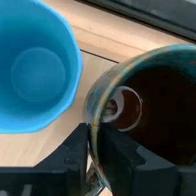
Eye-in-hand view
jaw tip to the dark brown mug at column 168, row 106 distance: 0.100 m.
